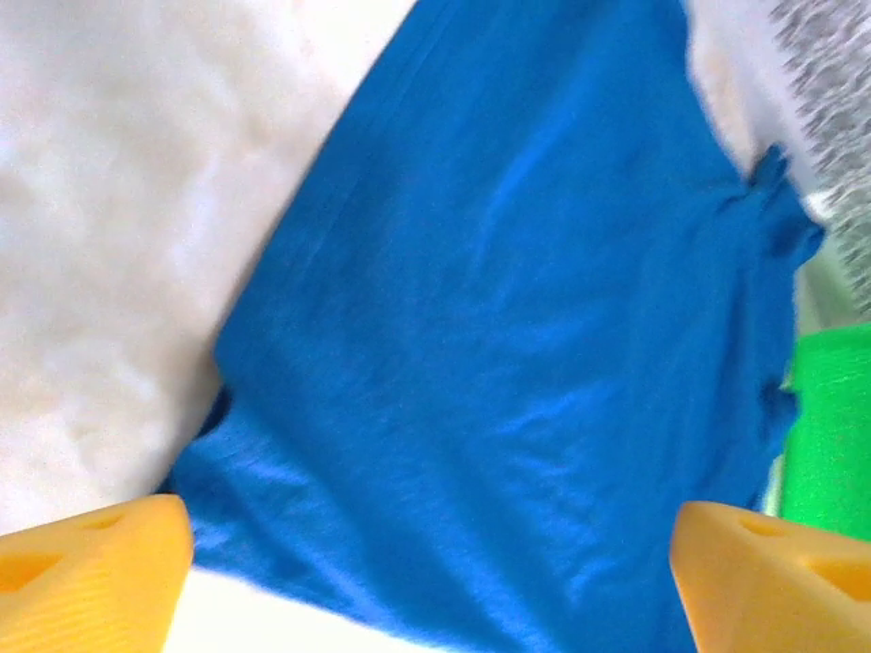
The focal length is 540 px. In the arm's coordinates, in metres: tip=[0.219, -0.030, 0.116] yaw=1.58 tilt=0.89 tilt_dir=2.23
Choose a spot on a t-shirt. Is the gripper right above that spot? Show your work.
T-shirt: at (517, 340)
Going straight down, the gripper lands at: (194, 445)
Offset right in the picture: about 0.169 m
Offset up in the picture: about 0.036 m
Picture right, in the arm's axes = (cos(yaw), sin(yaw)) = (cos(1.58), sin(1.58)) = (-0.009, 1.000)
Picture up, in the arm's axes = (-sin(yaw), cos(yaw)) = (-1.000, -0.009)
Move = offset right * picture right + offset up * picture up = 0.169 * (-0.009, 1.000) + 0.036 * (-1.000, -0.009) = (-0.038, 0.169) m
Target = tip + move = (0.219, -0.030) + (-0.038, 0.169) = (0.181, 0.139) m
Length of the move = sqrt((-0.038)^2 + 0.169^2) = 0.173 m
Lined up (within 0.02 m)? 0.173 >= 0.02, so no
